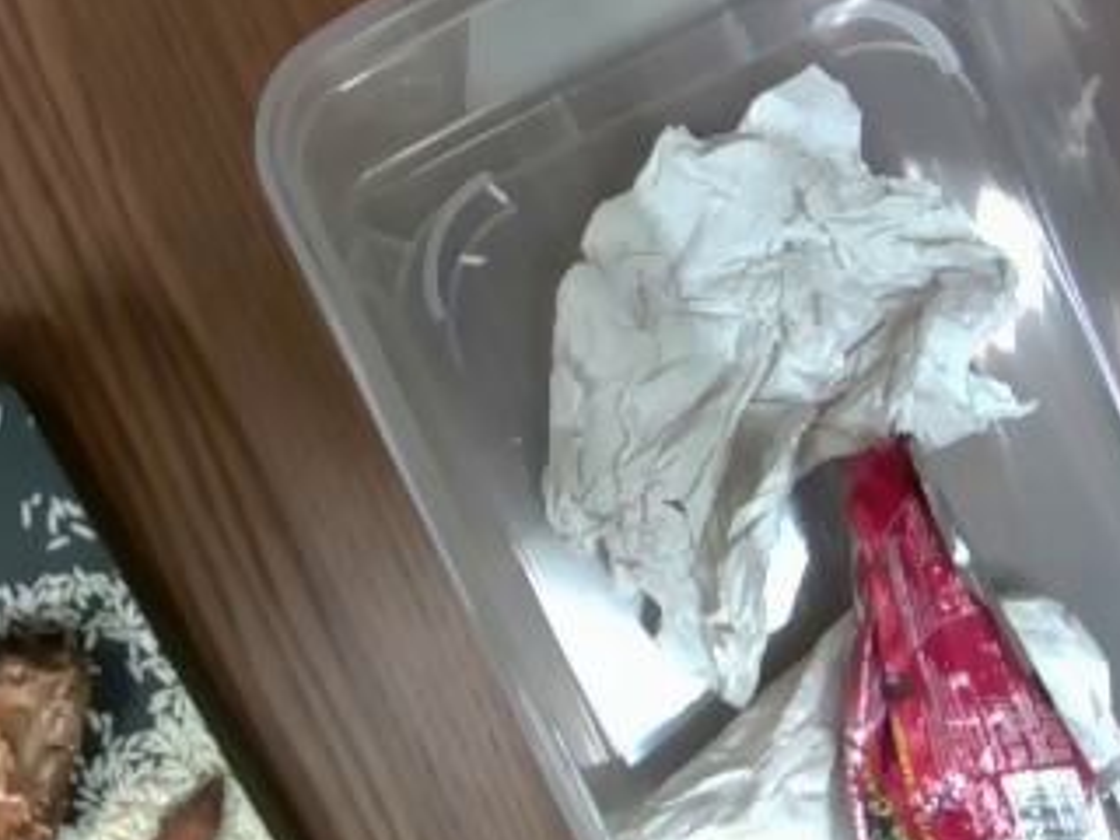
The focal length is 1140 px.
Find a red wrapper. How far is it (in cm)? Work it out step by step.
Position in the image: (967, 768)
Edge pixels: (844, 743), (1044, 694)
Apparent size = sqrt((1044 - 844)^2 + (743 - 694)^2) = 206 px
Actual size ≈ 4.8 cm
Depth = focal length * actual size / apparent size = 1140 * 4.8 / 206 = 26.6 cm
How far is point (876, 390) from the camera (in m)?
0.276
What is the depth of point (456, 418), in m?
0.297
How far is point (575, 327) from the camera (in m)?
0.281
